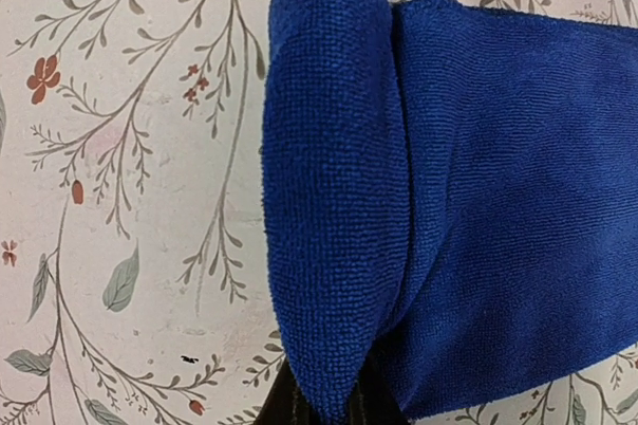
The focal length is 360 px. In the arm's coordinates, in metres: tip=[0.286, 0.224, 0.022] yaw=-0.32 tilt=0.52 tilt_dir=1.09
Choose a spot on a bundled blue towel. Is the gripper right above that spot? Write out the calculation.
Bundled blue towel: pixel (463, 155)
Going straight down, the gripper lands at: (325, 333)
Offset right in the image ≈ 0.042 m
Offset up in the image ≈ 0.056 m
Image right, in the arm's axes = (cos(yaw), sin(yaw)) = (cos(-0.32), sin(-0.32)) = (0.949, -0.315)
Image up, in the arm's axes = (-sin(yaw), cos(yaw)) = (0.315, 0.949)
Move = offset right × image right + offset up × image up = 0.042 × (0.949, -0.315) + 0.056 × (0.315, 0.949) = (0.057, 0.040) m
Target = tip + move = (0.286, 0.224) + (0.057, 0.040) = (0.343, 0.264) m
Distance to move = √(0.057² + 0.040²) = 0.070 m
Lined up (within 0.02 m)? 0.070 ≥ 0.02, so no
